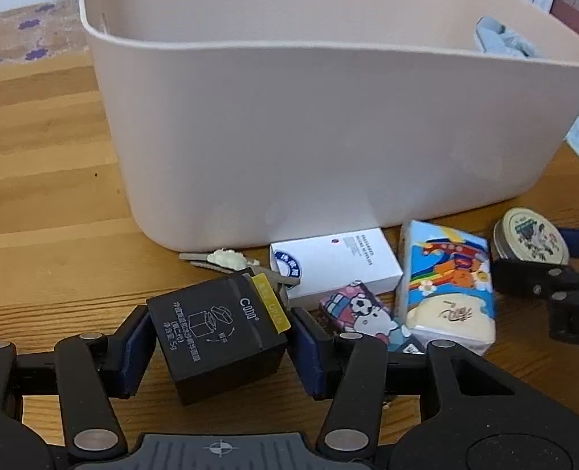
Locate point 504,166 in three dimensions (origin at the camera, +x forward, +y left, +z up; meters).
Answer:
(0.220, -0.124, 0.037)

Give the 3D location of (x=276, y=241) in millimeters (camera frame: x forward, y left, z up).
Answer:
(208, 6, -3)

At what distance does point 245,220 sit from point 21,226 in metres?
0.131

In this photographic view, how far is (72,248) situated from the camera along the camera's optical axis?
203 millimetres

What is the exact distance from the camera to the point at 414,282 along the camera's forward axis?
196 mm

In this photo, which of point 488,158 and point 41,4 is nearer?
point 488,158

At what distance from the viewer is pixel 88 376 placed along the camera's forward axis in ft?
0.256

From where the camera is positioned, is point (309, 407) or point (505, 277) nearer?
point (309, 407)

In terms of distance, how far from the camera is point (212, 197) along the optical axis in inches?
6.68

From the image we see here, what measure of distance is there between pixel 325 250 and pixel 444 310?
65 mm

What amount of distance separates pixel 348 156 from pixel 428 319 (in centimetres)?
8.0

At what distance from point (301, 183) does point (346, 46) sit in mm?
65

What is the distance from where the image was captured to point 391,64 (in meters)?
0.134

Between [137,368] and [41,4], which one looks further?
[41,4]

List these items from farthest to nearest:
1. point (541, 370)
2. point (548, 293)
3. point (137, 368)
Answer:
point (541, 370) > point (548, 293) > point (137, 368)

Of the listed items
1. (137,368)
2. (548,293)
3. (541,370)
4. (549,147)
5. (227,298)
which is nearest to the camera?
(137,368)

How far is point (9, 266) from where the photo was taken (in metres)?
0.188

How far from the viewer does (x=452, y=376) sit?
83 mm

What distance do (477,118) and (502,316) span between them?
10.9 cm

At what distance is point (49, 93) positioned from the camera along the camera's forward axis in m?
0.294

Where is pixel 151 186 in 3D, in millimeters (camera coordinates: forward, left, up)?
(166, 56, 20)

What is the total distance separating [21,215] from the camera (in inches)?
8.30

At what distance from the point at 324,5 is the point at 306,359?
296mm
